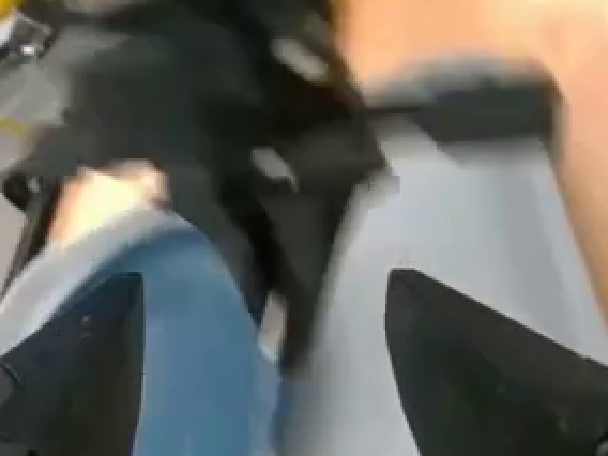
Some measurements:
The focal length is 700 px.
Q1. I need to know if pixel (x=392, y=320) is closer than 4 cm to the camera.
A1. no

